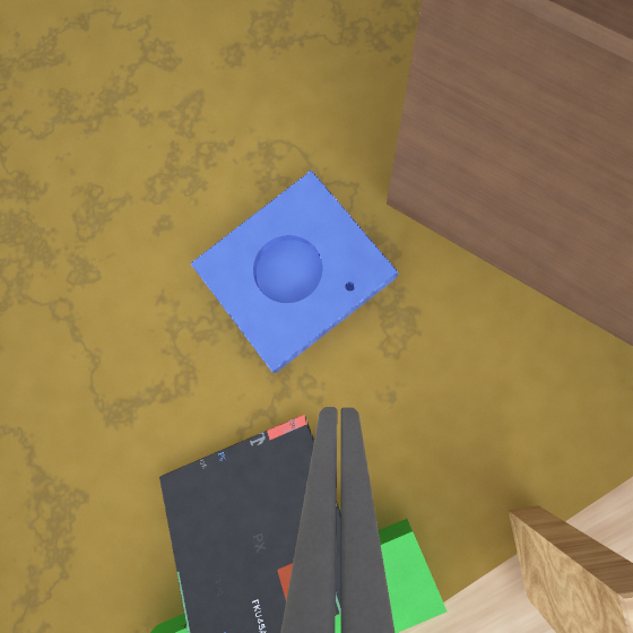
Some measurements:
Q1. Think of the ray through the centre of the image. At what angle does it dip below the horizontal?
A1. 80 degrees.

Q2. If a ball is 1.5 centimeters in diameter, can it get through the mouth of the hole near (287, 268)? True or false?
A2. True.

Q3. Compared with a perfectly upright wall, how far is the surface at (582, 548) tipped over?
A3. 0 degrees.

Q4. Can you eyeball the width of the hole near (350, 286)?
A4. 0.4 centimeters.

